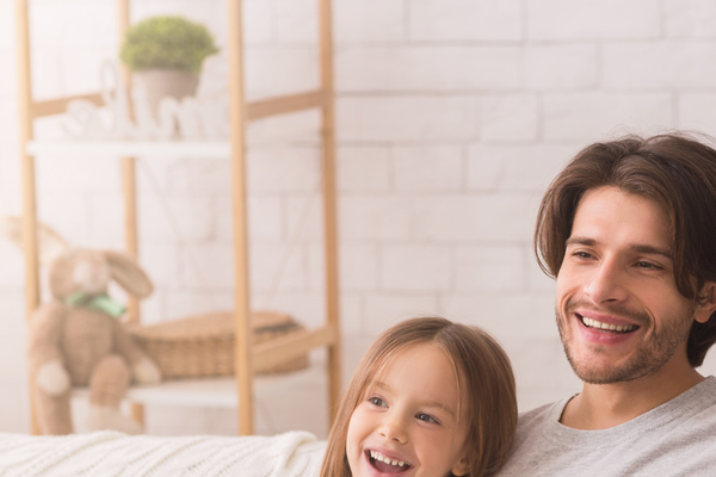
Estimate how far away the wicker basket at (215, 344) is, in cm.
537.3
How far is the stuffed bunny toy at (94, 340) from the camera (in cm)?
535.0
